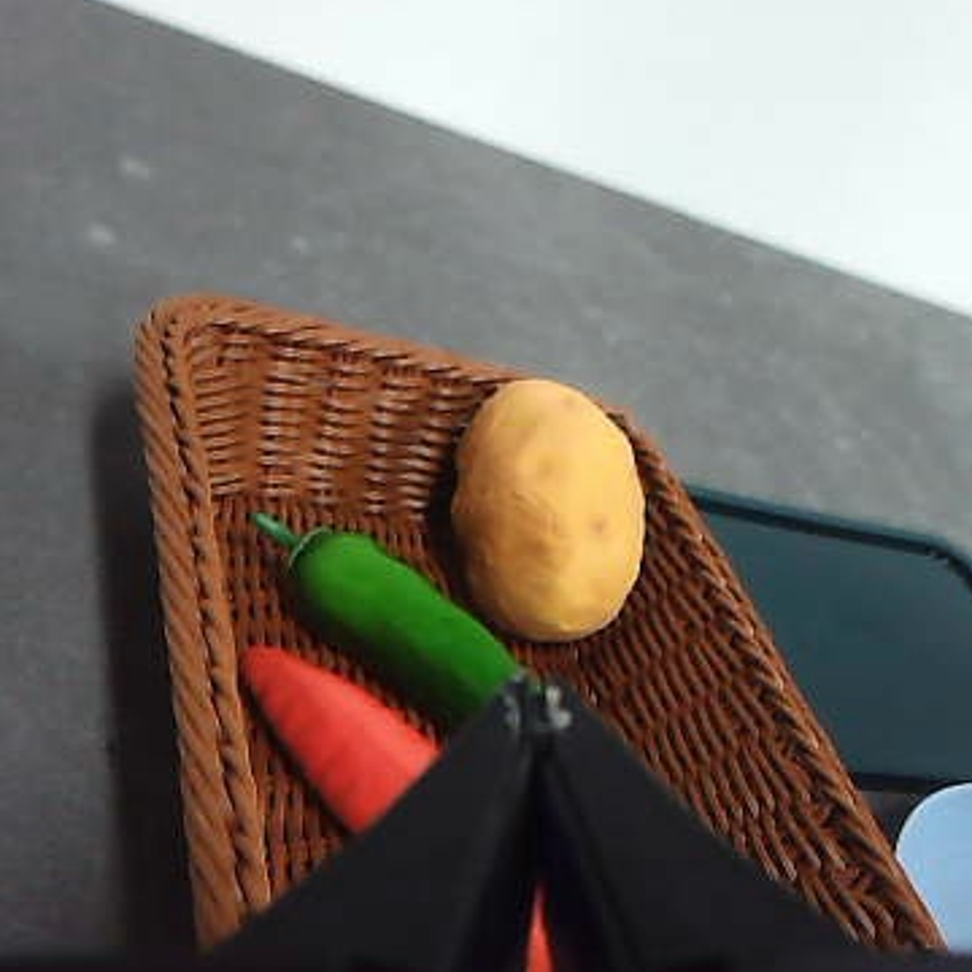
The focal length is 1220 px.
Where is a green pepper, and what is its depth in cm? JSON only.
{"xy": [368, 603], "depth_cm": 35.5}
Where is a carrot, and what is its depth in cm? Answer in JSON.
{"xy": [357, 751], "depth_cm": 31.2}
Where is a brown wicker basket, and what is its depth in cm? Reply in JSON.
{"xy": [303, 417], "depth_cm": 41.6}
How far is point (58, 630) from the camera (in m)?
0.343
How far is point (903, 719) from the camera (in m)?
0.518
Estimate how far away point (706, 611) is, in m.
0.405
